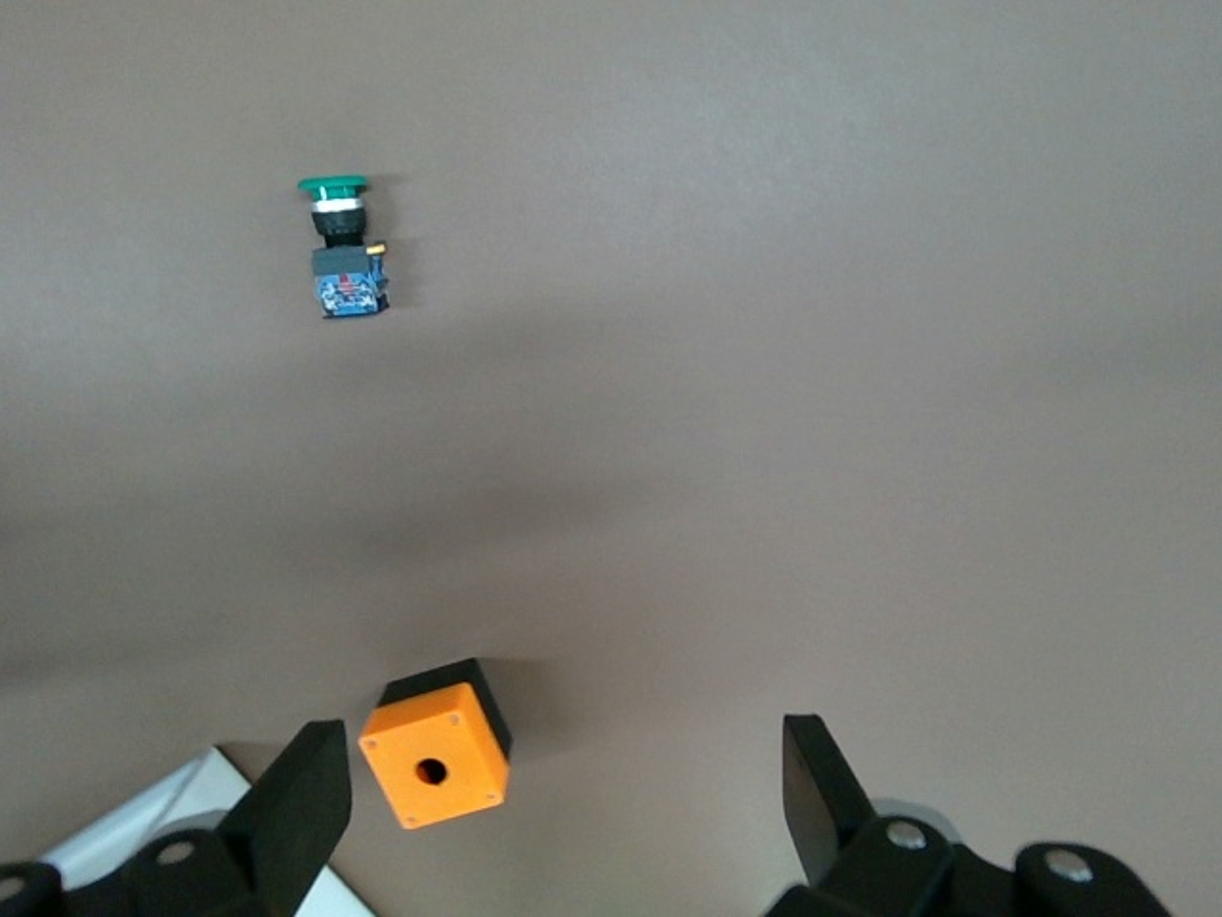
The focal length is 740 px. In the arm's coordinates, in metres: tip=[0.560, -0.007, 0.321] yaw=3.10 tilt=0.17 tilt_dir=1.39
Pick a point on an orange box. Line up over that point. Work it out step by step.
Orange box: pixel (434, 740)
Spot straight below the gripper: (604, 414)
Offset right in the picture ≈ -0.111 m
Offset up in the picture ≈ -0.201 m
Picture right, in the arm's axes = (cos(yaw), sin(yaw)) = (cos(3.10), sin(3.10)) = (-0.999, 0.042)
Picture up, in the arm's axes = (-sin(yaw), cos(yaw)) = (-0.042, -0.999)
Move = offset right * picture right + offset up * picture up = -0.111 * (-0.999, 0.042) + (-0.201) * (-0.042, -0.999) = (0.119, 0.196) m
New position = tip + move = (0.560, -0.007) + (0.119, 0.196) = (0.679, 0.189) m
Length of the move = sqrt(0.119^2 + 0.196^2) = 0.229 m
Lined up to begin with (within 0.02 m)? 0.229 >= 0.02, so no
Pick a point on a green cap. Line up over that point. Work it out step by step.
Green cap: pixel (333, 186)
Spot straight below the gripper: (604, 414)
Offset right in the picture ≈ -0.149 m
Offset up in the picture ≈ 0.139 m
Picture right, in the arm's axes = (cos(yaw), sin(yaw)) = (cos(3.10), sin(3.10)) = (-0.999, 0.042)
Picture up, in the arm's axes = (-sin(yaw), cos(yaw)) = (-0.042, -0.999)
Move = offset right * picture right + offset up * picture up = -0.149 * (-0.999, 0.042) + 0.139 * (-0.042, -0.999) = (0.143, -0.145) m
New position = tip + move = (0.560, -0.007) + (0.143, -0.145) = (0.703, -0.152) m
Length of the move = sqrt(0.143^2 + (-0.145)^2) = 0.204 m
Lined up to begin with (within 0.02 m)? 0.204 >= 0.02, so no
